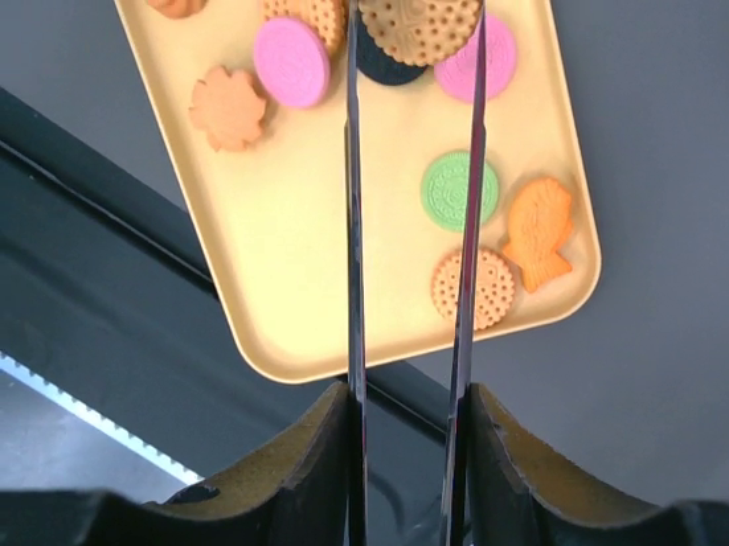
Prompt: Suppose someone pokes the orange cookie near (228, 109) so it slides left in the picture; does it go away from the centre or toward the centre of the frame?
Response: Away from the centre.

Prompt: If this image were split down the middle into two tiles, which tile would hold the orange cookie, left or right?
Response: Left.

